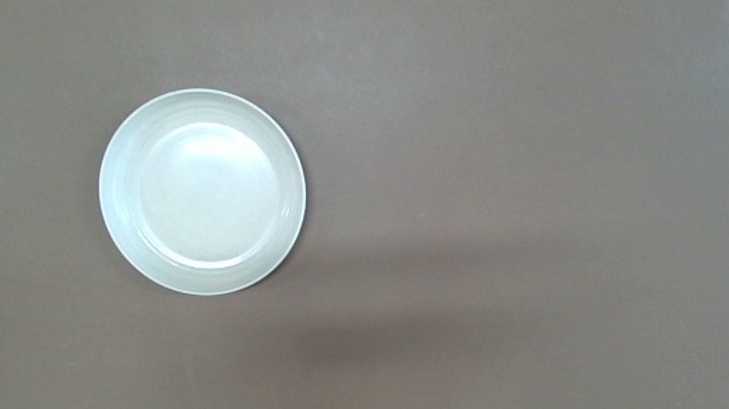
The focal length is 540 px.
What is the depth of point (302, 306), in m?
0.557
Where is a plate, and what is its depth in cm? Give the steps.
Position in the image: (201, 186)
Endpoints: (99, 191), (305, 191)
Size in pixels = 305 - 99 = 206 px
Physical size ≈ 19.8 cm
Depth = focal length * physical size / size in pixels = 540 * 19.8 / 206 = 51.9 cm
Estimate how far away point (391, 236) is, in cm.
54.5
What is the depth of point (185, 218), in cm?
54.0
